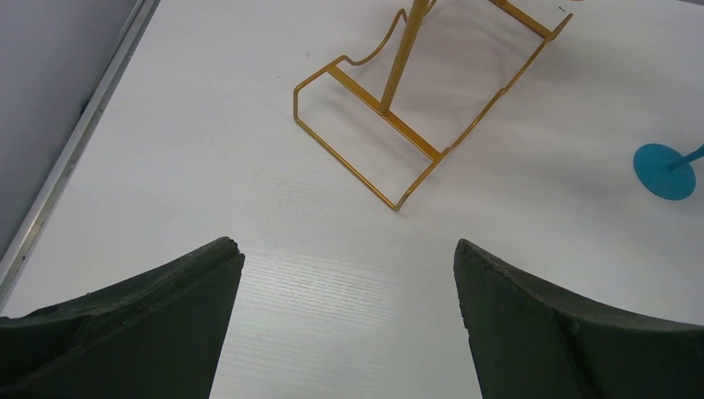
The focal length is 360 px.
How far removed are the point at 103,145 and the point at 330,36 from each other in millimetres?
286

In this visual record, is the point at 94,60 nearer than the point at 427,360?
No

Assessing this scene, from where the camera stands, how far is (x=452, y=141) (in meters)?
0.413

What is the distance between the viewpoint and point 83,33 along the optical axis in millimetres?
401

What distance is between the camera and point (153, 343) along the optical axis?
0.289 ft

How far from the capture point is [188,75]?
0.411 m

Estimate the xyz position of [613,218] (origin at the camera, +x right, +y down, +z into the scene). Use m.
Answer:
(0.287, 0.016, 0.398)

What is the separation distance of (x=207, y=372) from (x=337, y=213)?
0.837 feet

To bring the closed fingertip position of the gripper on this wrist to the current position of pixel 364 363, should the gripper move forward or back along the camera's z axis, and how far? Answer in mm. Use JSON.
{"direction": "forward", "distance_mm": 170}

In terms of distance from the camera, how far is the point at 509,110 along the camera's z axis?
17.21 inches

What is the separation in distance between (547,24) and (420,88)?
0.228 m

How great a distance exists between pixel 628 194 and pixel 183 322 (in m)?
0.479

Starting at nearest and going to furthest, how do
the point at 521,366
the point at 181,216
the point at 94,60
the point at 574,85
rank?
the point at 521,366
the point at 181,216
the point at 94,60
the point at 574,85

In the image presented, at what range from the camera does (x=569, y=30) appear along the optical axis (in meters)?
0.499

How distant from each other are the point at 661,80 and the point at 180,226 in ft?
2.055

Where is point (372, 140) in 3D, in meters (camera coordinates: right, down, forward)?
(0.017, -0.071, 0.403)

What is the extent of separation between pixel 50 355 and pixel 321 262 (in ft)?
0.957

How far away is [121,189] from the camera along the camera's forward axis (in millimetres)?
355

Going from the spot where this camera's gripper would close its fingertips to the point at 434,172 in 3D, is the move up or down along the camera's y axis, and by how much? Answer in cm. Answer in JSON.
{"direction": "up", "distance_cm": 5.1}

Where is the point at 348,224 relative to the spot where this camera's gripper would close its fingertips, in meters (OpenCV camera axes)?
(-0.004, 0.005, 0.215)

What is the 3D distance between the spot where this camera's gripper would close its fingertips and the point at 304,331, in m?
0.205

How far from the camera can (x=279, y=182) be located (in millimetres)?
374

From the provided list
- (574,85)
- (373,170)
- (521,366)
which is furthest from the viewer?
(574,85)

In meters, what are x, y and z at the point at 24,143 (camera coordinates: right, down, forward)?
(-0.331, -0.060, 0.354)

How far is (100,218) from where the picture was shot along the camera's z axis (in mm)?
343

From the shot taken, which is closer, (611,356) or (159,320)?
(611,356)

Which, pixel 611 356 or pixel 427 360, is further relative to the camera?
pixel 427 360
